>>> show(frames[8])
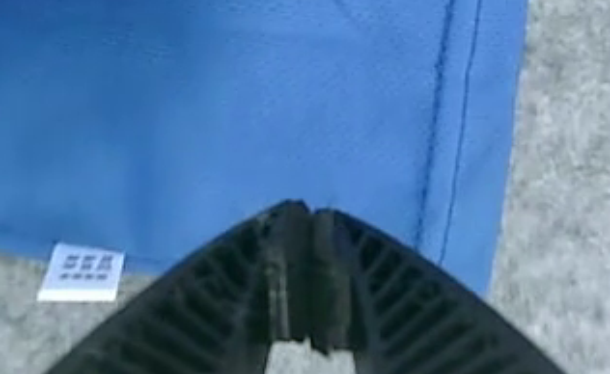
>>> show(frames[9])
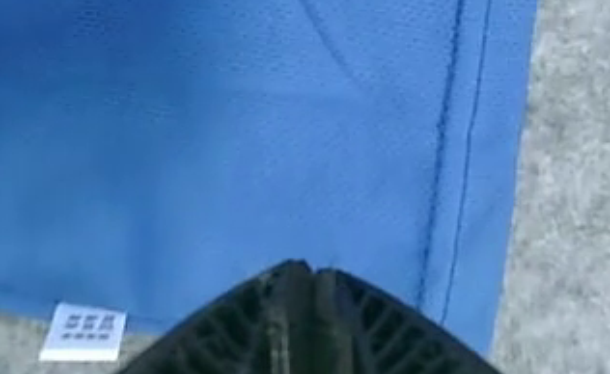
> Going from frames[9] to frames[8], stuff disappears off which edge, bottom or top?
top
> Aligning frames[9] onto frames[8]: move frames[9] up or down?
up
